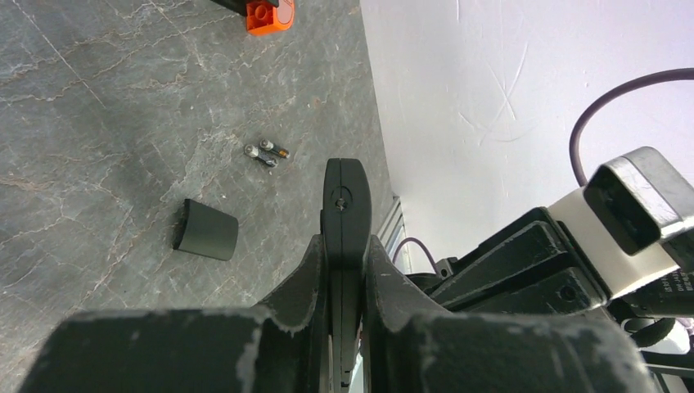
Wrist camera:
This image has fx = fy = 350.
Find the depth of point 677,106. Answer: Estimated at 57.4 cm.
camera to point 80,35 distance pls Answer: Somewhere near 20.0 cm.
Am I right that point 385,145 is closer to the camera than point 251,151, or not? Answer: no
